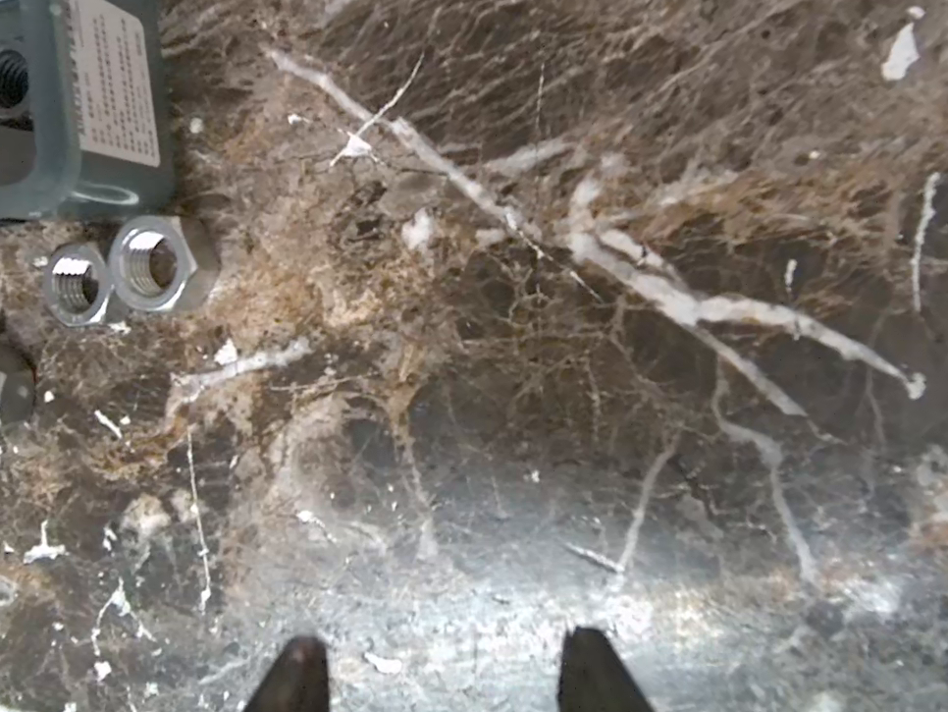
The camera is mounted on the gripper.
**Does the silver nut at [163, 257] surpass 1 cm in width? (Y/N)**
Y

